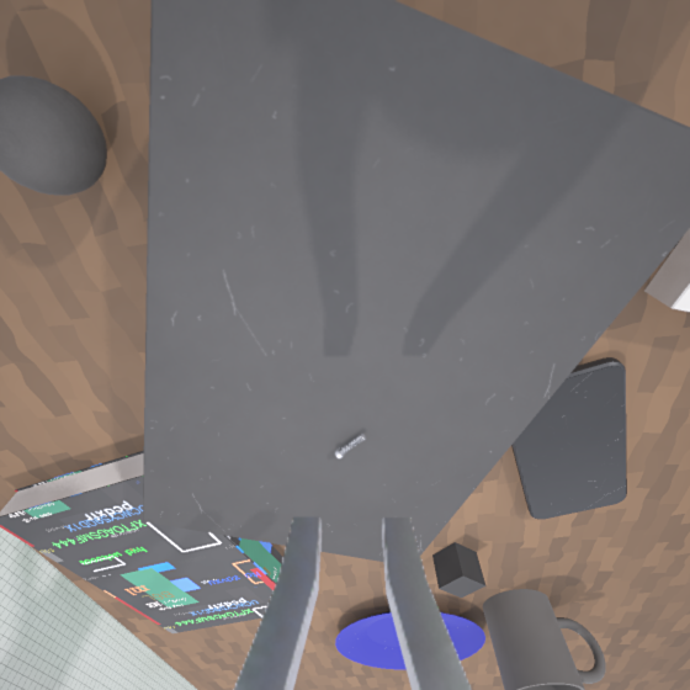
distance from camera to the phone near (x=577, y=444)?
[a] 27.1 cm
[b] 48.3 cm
[a]
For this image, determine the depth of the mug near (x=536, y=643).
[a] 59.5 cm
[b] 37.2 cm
[b]
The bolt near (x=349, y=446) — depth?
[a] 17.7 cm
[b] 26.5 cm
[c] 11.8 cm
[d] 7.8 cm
[a]
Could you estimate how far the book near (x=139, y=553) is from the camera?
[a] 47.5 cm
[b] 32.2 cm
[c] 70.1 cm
[b]
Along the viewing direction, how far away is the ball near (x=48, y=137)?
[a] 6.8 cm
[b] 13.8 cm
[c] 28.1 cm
[b]
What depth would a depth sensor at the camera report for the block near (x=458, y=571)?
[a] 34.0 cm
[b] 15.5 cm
[a]
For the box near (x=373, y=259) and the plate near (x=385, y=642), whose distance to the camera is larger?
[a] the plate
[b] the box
[a]
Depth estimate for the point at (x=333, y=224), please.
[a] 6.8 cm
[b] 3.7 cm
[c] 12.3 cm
[c]
